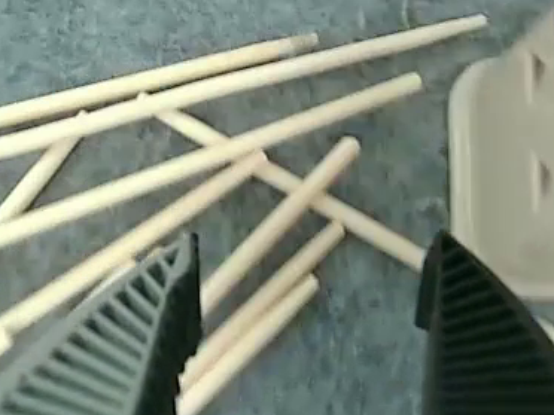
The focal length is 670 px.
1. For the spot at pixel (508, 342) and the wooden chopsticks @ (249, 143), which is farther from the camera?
wooden chopsticks @ (249, 143)
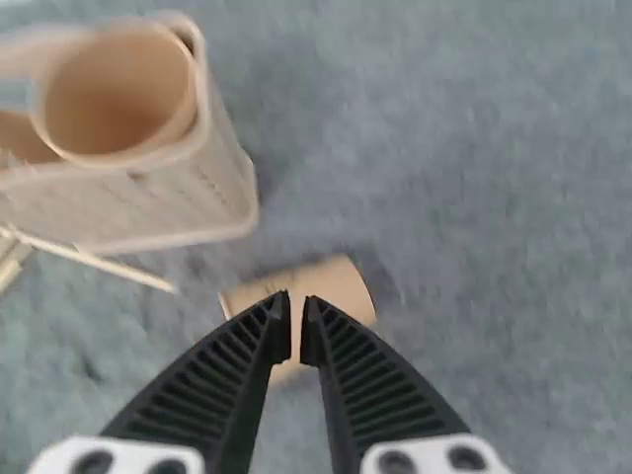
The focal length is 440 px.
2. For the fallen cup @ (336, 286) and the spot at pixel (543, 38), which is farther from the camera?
spot at pixel (543, 38)
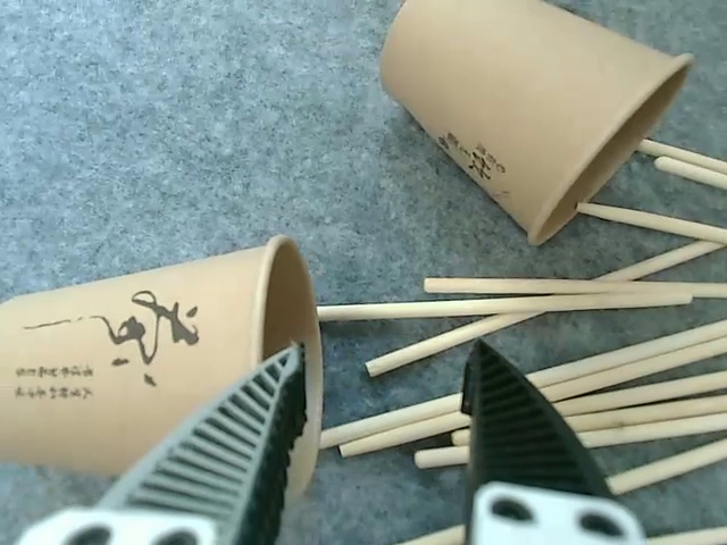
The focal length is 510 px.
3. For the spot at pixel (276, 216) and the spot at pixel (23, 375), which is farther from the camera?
spot at pixel (276, 216)
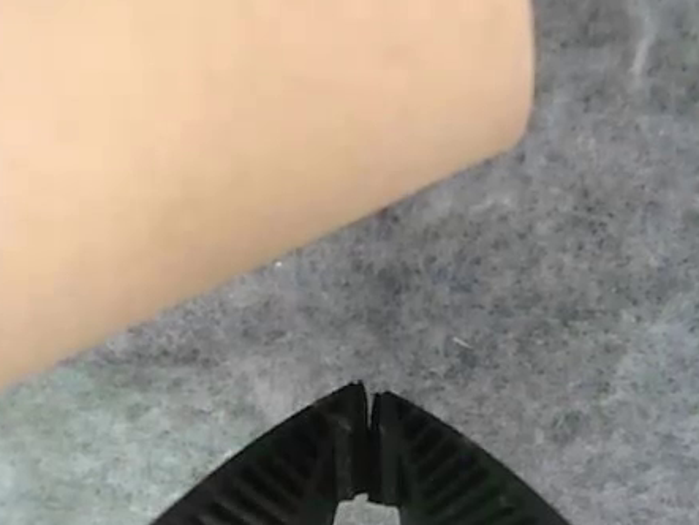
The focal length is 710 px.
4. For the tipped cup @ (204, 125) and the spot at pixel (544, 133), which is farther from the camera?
spot at pixel (544, 133)
